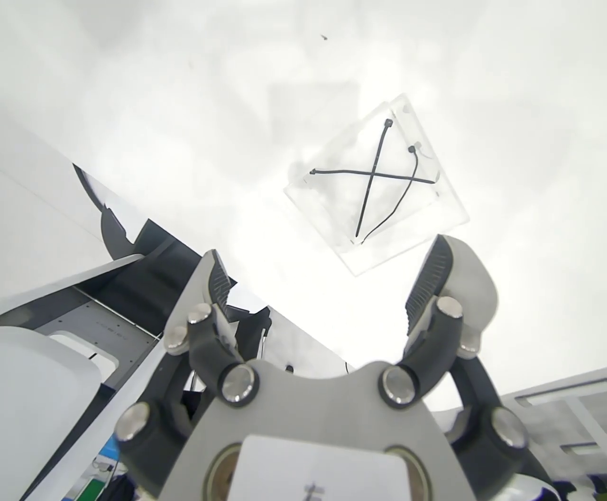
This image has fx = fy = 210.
Prompt: Please tell me whether the spot at (146, 34) or the spot at (571, 284) is farther from the camera.
Response: The spot at (571, 284) is further.

Prompt: how far is the spot at (190, 124) from the spot at (571, 284) in real life
(in cm)
Response: ~37.2 centimetres

Prompt: Estimate the distance between the camera and the spot at (375, 208). (in cm)
Response: I'd estimate 19.0 centimetres.

Prompt: From the camera, how far is the spot at (416, 91)? (in cm)
Response: Depth: 14.7 centimetres.

Prompt: Depth reading at the spot at (266, 455)? (in cm)
Response: That's 4.7 centimetres.

Prompt: Please estimate how far the spot at (416, 91) lies from the spot at (473, 298). (in cm)
Response: I'd say 14.2 centimetres.

